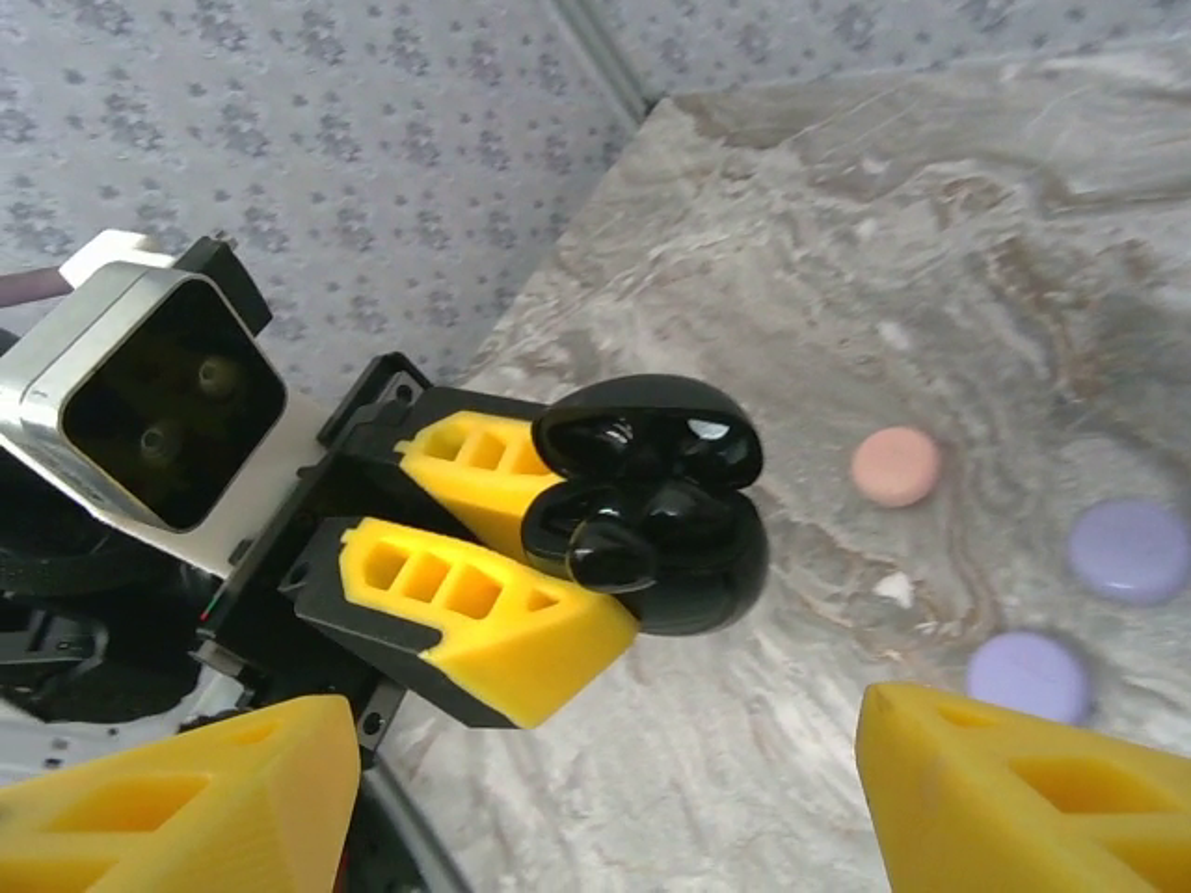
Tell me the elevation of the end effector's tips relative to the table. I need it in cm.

31.5 cm.

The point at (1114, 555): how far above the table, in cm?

1.8 cm.

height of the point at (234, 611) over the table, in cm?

31.6 cm.

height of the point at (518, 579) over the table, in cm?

29.5 cm.

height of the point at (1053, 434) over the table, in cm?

0.0 cm.

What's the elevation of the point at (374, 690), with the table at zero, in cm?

27.2 cm.

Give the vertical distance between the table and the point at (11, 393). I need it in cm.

37.5 cm.

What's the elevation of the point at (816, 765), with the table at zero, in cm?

0.0 cm.

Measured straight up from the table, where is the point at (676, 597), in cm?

28.3 cm.

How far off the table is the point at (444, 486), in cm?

29.9 cm.

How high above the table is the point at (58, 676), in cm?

29.8 cm.

